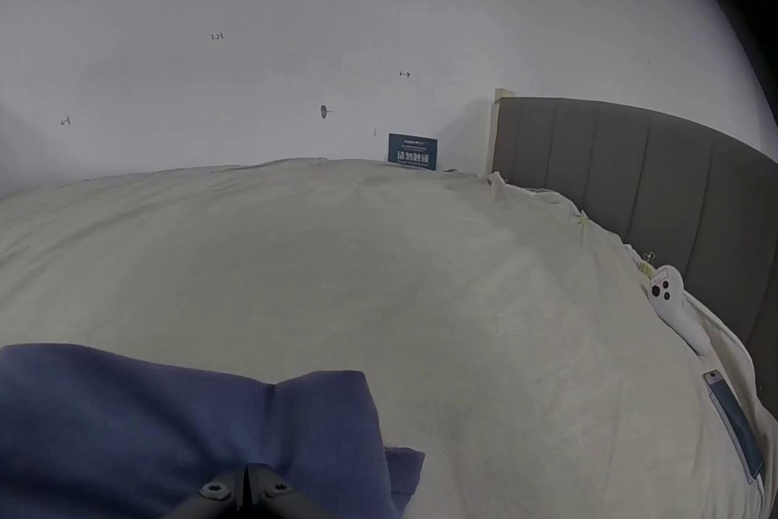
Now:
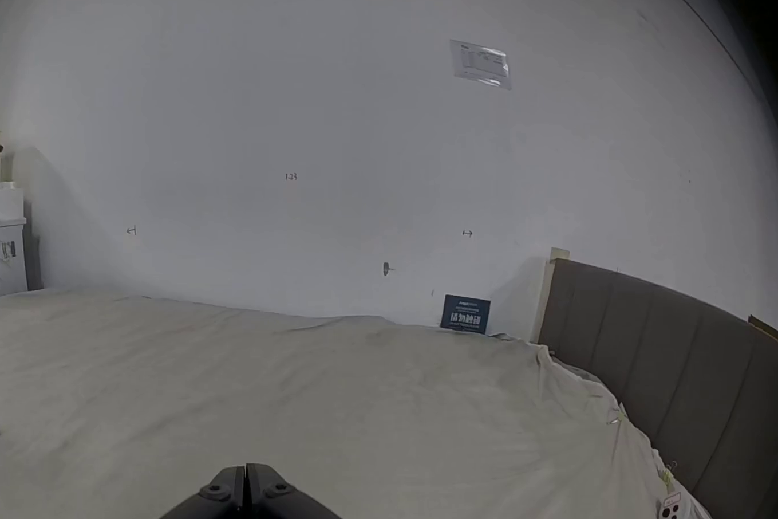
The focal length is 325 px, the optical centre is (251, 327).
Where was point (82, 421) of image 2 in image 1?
[16, 247]
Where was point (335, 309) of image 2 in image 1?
[277, 156]
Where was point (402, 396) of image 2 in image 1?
[341, 189]
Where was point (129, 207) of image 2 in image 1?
[60, 99]
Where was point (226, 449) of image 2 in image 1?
[152, 228]
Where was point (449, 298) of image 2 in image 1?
[393, 136]
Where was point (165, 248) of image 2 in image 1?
[100, 128]
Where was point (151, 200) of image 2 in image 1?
[81, 87]
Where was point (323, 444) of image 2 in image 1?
[254, 213]
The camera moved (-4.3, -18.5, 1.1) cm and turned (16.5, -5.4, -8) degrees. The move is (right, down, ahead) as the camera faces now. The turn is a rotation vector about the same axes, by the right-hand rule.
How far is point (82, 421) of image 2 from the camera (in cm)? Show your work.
Match in image 1: (16, 247)
Lens distortion: too large to triangulate
Depth ≈ 44.1 cm
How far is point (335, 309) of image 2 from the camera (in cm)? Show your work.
Match in image 1: (277, 156)
Lens distortion: too large to triangulate
Depth ≈ 109.5 cm
